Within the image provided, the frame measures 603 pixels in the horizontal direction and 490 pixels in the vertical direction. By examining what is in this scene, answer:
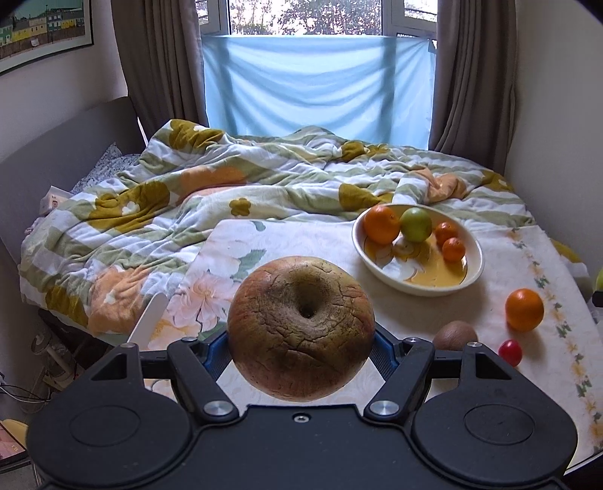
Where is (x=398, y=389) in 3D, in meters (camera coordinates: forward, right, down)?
(0.069, 0.027, 0.035)

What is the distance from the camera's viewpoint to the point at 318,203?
81.7 cm

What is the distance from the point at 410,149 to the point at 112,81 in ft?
5.490

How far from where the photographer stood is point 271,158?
96.1 cm

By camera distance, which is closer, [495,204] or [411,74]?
[495,204]

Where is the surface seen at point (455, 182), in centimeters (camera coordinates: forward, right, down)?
(89.7, 56.8, -29.6)

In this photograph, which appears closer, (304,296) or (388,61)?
(304,296)

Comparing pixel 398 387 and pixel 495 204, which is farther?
pixel 495 204

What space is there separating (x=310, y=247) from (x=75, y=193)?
106.3cm

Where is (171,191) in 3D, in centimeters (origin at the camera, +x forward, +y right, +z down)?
(89.3, -45.9, -25.2)

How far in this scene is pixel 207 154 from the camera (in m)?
0.958

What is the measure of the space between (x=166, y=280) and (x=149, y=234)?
26.3 centimetres

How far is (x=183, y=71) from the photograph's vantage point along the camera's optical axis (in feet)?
3.671

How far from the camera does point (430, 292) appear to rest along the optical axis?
0.989ft

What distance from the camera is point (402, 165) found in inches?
39.78

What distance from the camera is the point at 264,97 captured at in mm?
1379

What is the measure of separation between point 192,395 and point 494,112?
1.648 meters

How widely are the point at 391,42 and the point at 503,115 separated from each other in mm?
691

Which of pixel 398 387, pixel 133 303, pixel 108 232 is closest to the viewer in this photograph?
pixel 398 387

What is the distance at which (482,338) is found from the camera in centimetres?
28.0

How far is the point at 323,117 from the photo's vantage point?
1418 mm

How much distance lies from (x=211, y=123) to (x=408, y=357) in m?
1.760

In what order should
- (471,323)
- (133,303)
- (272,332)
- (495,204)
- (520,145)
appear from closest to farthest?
(272,332), (471,323), (133,303), (495,204), (520,145)
